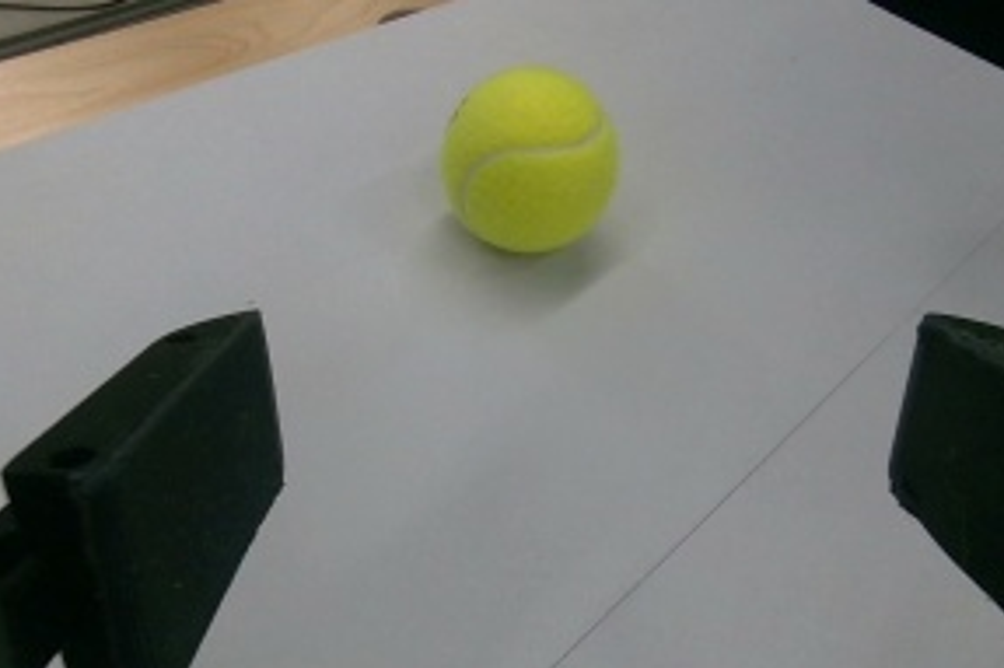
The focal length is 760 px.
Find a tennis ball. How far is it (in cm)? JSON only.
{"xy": [529, 152], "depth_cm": 25.8}
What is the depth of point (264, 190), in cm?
30.7
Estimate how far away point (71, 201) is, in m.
0.292
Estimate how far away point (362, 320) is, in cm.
27.0
